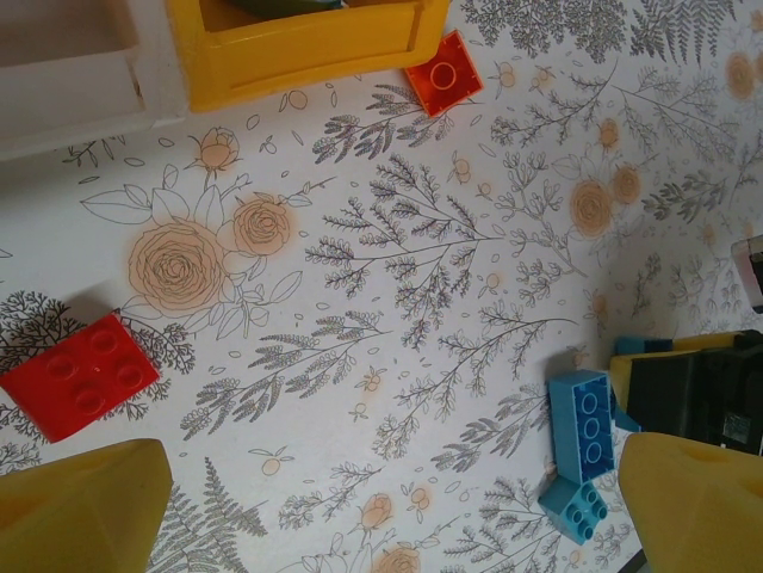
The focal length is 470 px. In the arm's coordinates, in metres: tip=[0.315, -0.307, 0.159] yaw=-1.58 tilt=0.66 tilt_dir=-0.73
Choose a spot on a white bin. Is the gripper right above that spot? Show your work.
White bin: at (72, 90)
Spot straight below the gripper: (257, 367)
Error right in the picture ≈ -0.068 m
Error up in the picture ≈ 0.101 m
Picture right, in the arm's axes = (cos(yaw), sin(yaw)) = (cos(-1.58), sin(-1.58)) = (-0.009, -1.000)
Picture up, in the arm's axes = (-sin(yaw), cos(yaw)) = (1.000, -0.009)
Move = error right × picture right + error up × picture up = -0.068 × (-0.009, -1.000) + 0.101 × (1.000, -0.009) = (0.102, 0.067) m
Target = tip + move = (0.315, -0.307) + (0.102, 0.067) = (0.417, -0.240) m
Distance to move = √(0.102² + 0.067²) = 0.122 m
Lined up (within 0.02 m)? 0.122 ≥ 0.02, so no
